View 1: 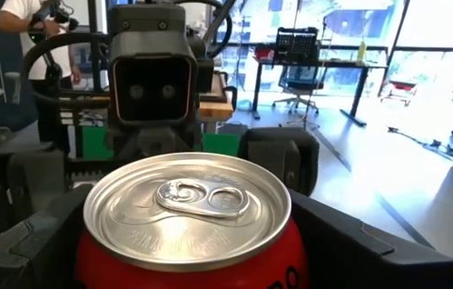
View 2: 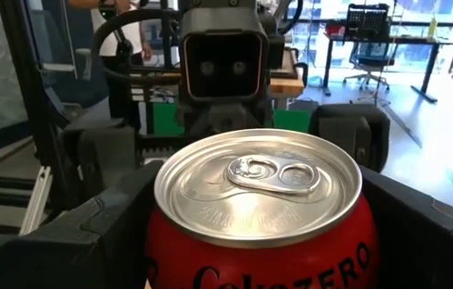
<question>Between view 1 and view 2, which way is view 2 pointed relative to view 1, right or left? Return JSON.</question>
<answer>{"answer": "left"}</answer>
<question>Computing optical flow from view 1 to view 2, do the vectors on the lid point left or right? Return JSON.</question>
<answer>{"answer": "right"}</answer>
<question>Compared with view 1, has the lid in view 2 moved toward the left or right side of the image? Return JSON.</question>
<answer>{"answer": "right"}</answer>
